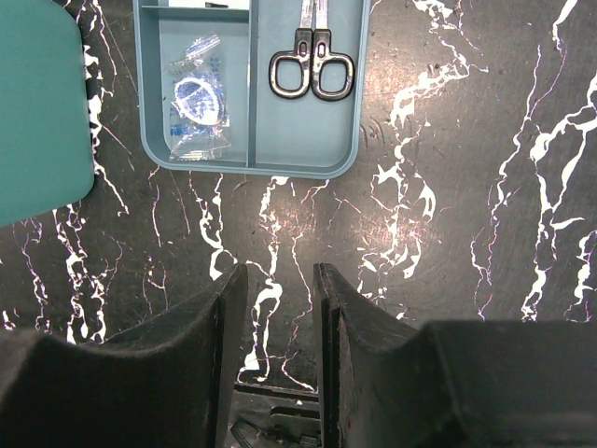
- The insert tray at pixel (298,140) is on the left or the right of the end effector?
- Right.
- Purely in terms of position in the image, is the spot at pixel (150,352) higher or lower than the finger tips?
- Lower.
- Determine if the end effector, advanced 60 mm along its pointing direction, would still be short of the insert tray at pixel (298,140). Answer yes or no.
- Yes.
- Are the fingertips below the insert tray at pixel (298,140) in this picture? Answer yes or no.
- Yes.
